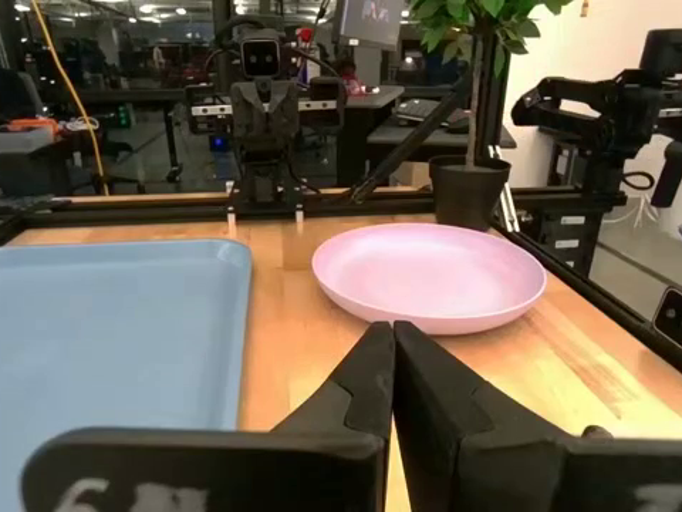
gap between jaw tips and the tray located at <56, 339>? Roughly is fine.
About 41 cm.
